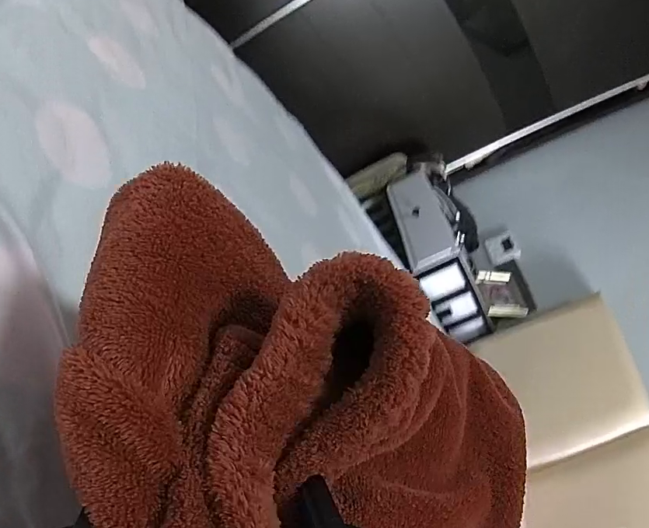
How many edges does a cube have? 12 edges
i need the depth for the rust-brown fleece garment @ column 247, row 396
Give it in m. 0.10
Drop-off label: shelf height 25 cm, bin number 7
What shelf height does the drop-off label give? 25 cm
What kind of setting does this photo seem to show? It seems to be a bedroom, with a bed covered in a spotted sheet.
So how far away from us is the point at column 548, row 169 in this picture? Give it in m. 1.90
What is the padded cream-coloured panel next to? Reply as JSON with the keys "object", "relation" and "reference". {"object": "padded cream-coloured panel", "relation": "next to", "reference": "small cabinet with items on it"}
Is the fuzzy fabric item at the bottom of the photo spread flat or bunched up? It is bunched up, with thick folds.
